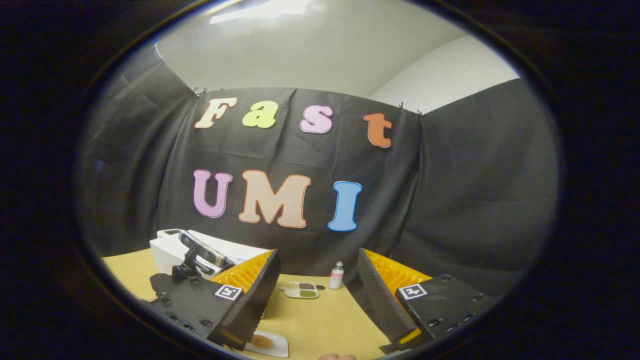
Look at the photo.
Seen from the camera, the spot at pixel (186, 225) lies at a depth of 70.2 centimetres.
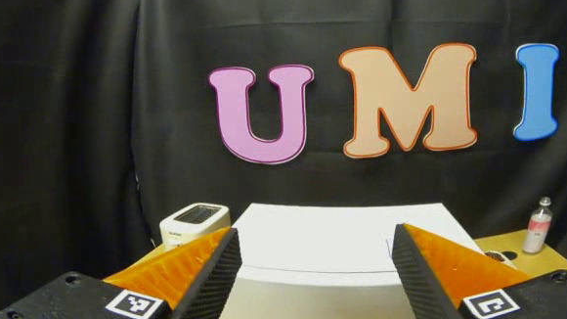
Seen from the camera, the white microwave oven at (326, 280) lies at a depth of 39.8 centimetres.
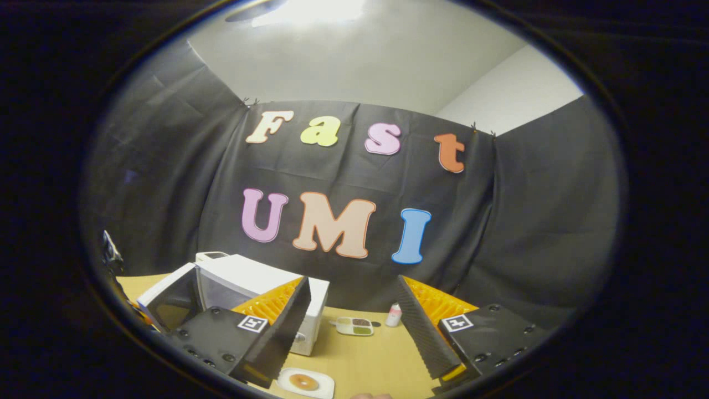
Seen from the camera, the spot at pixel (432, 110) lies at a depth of 219.8 centimetres.
